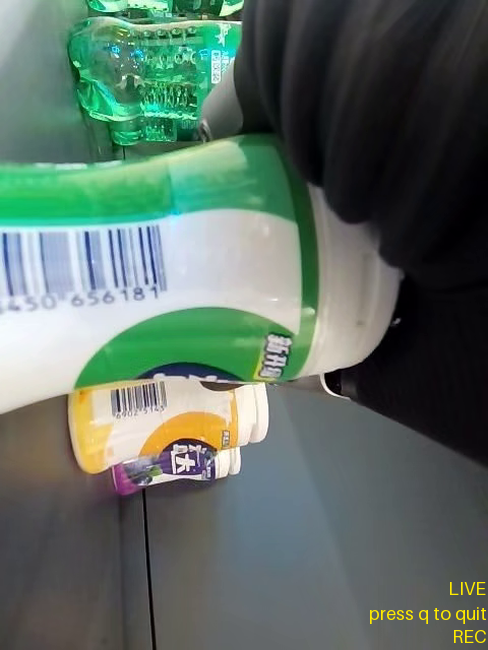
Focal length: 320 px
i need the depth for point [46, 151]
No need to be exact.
13 cm
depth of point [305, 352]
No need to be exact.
7 cm
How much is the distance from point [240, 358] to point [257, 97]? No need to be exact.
6 cm
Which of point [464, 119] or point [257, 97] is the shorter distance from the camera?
Point [464, 119]
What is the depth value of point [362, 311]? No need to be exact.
6 cm
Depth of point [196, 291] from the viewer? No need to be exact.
6 cm
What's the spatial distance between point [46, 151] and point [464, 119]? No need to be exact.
14 cm
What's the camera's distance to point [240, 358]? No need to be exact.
7 cm
